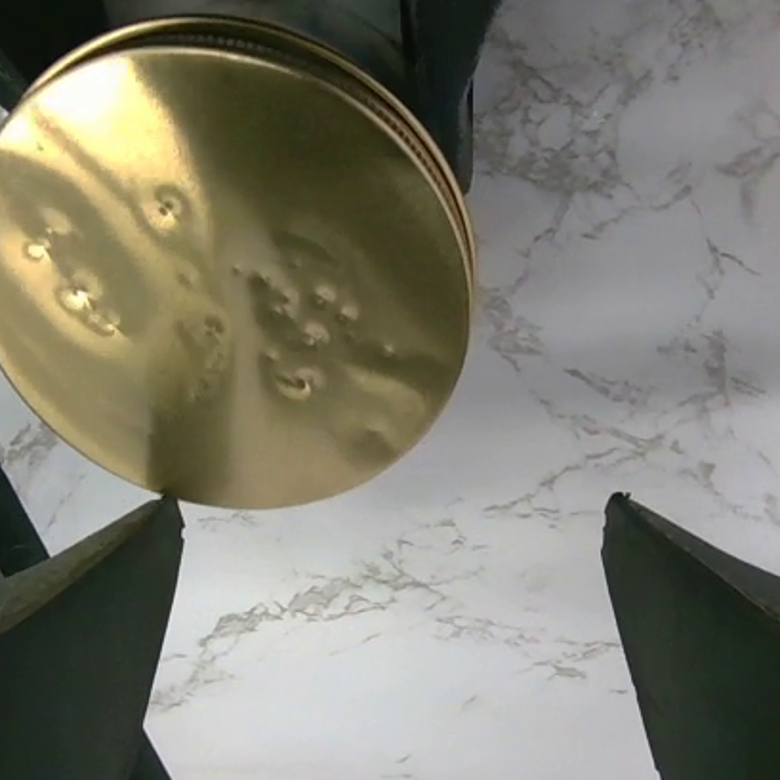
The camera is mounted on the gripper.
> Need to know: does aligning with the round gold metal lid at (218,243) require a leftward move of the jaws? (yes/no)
yes
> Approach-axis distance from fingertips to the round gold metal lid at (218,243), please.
Roughly 0.012 m.
